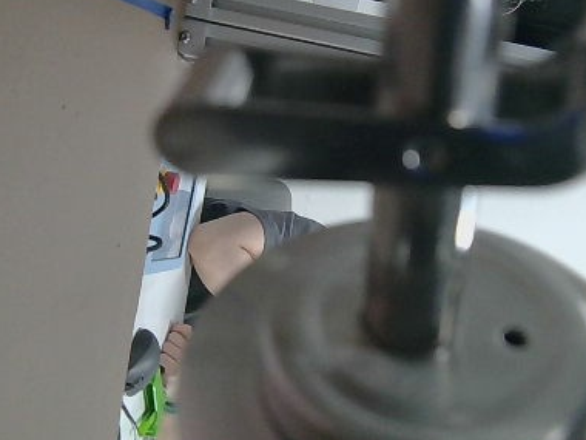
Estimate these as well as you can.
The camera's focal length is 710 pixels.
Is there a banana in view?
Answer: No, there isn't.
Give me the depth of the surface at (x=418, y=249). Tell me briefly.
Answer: The surface at (x=418, y=249) sits about 111mm away.
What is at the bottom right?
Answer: A round grey disc with a small hole
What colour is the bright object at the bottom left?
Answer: Bright green
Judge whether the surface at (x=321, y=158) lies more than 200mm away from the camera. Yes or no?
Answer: No.
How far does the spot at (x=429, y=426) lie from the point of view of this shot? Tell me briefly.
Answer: The spot at (x=429, y=426) sits about 108mm away.
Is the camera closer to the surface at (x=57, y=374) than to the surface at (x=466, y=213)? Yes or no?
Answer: No.
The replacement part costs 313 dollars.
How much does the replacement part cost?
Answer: The replacement part costs 313 dollars.
